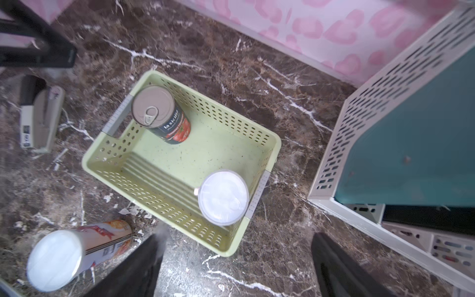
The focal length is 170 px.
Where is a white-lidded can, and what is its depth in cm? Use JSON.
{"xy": [71, 251], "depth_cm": 21.8}
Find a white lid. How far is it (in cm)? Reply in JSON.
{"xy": [223, 193], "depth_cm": 21.6}
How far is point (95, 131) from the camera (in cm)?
38.5
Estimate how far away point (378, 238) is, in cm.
32.5
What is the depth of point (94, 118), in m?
0.392
